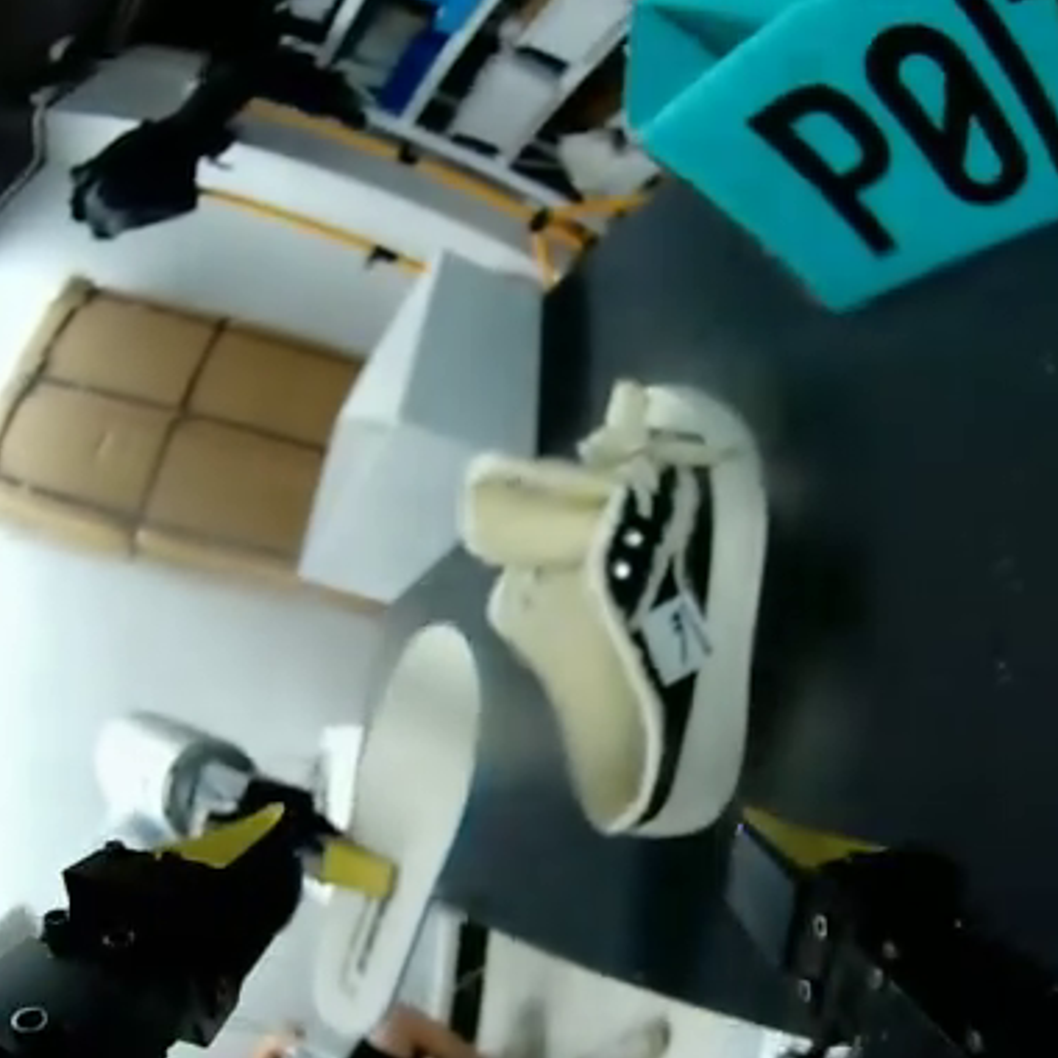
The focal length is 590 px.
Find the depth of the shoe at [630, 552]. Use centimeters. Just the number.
25.6
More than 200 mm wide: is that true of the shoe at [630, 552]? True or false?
False.
